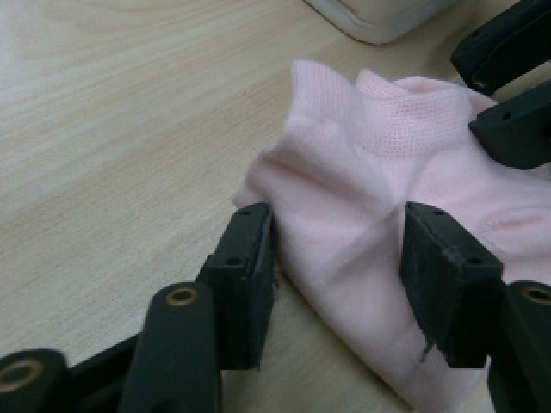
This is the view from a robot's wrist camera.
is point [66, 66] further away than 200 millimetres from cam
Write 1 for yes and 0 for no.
0

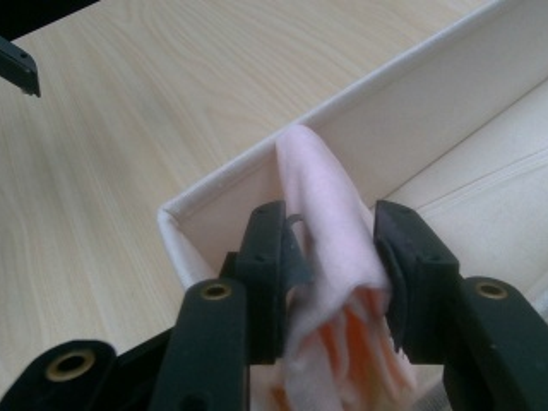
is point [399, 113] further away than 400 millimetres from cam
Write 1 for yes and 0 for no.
0

